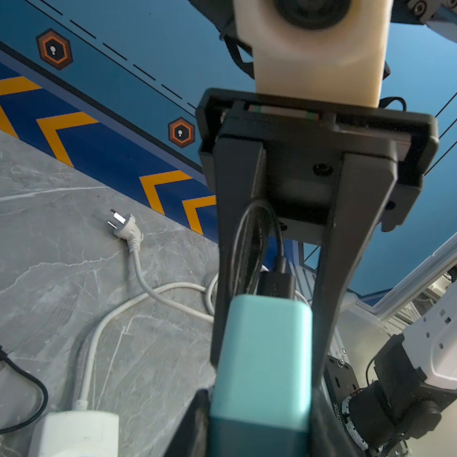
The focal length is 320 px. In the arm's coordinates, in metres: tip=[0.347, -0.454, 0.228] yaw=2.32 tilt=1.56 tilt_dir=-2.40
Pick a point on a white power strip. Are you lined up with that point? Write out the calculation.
White power strip: pixel (74, 438)
Where the gripper would land, going straight down: (260, 404)
Gap right in the image ≈ -0.029 m
Gap up in the image ≈ 0.067 m (as if seen from straight overhead; perspective puts the point's pixel below the landing spot)
Image right, in the arm's axes = (cos(yaw), sin(yaw)) = (cos(2.32), sin(2.32)) = (-0.681, 0.732)
Image up, in the arm's axes = (-sin(yaw), cos(yaw)) = (-0.732, -0.681)
Move = gap right × image right + gap up × image up = -0.029 × (-0.681, 0.732) + 0.067 × (-0.732, -0.681) = (-0.029, -0.067) m
Target = tip + move = (0.347, -0.454) + (-0.029, -0.067) = (0.318, -0.521) m
Distance to move = √((-0.029)² + (-0.067)²) = 0.073 m
Lined up (within 0.02 m)? 0.073 ≥ 0.02, so no
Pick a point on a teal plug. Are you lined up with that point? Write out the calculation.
Teal plug: pixel (261, 389)
Where the gripper would land, going straight down: (260, 404)
Gap right in the image ≈ -0.008 m
Gap up in the image ≈ -0.005 m (as if seen from straight overhead; perspective puts the point's pixel above the landing spot)
Image right, in the arm's axes = (cos(yaw), sin(yaw)) = (cos(2.32), sin(2.32)) = (-0.681, 0.732)
Image up, in the arm's axes = (-sin(yaw), cos(yaw)) = (-0.732, -0.681)
Move = gap right × image right + gap up × image up = -0.008 × (-0.681, 0.732) + (-0.005) × (-0.732, -0.681) = (0.009, -0.002) m
Target = tip + move = (0.347, -0.454) + (0.009, -0.002) = (0.356, -0.456) m
Distance to move = √(0.009² + (-0.002)²) = 0.009 m
Lined up (within 0.02 m)? 0.009 < 0.02, so yes
